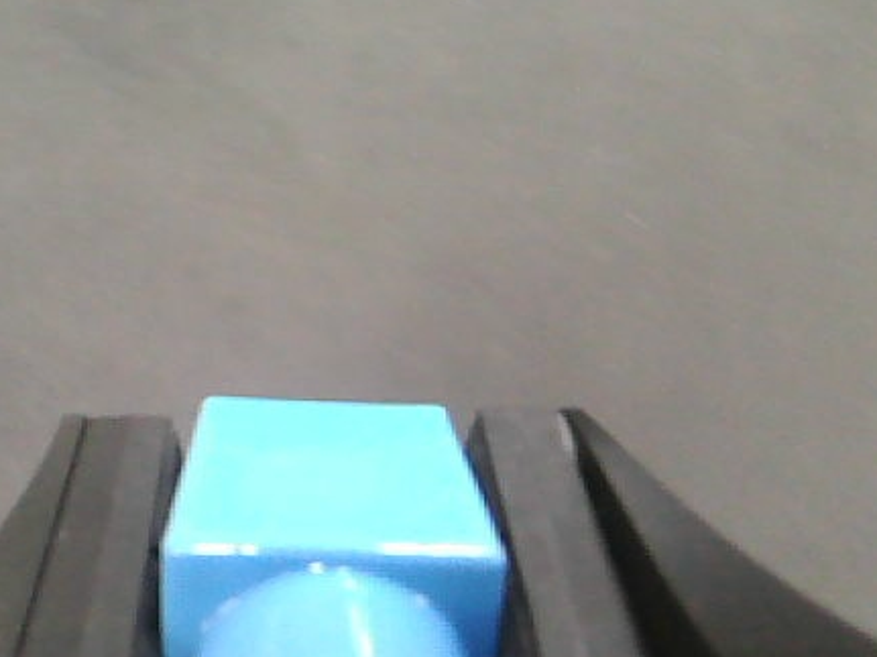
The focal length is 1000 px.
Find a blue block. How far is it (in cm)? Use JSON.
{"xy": [334, 519], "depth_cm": 9.0}
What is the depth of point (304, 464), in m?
0.099
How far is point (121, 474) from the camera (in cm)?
9.8
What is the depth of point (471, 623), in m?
0.087
